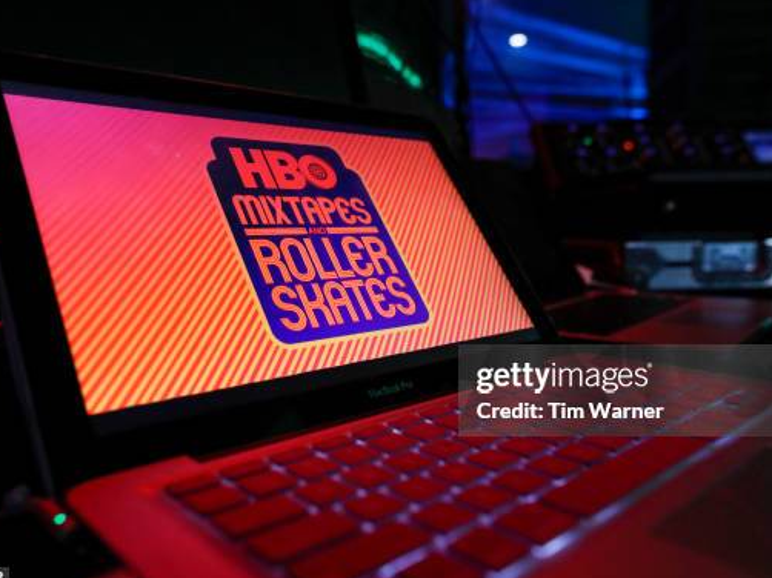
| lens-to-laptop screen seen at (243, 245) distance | 35.1 centimeters |
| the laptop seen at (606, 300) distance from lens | 65.0 centimeters |
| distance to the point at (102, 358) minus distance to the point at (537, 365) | -14.1 centimeters |
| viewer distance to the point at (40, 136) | 30.9 centimeters |
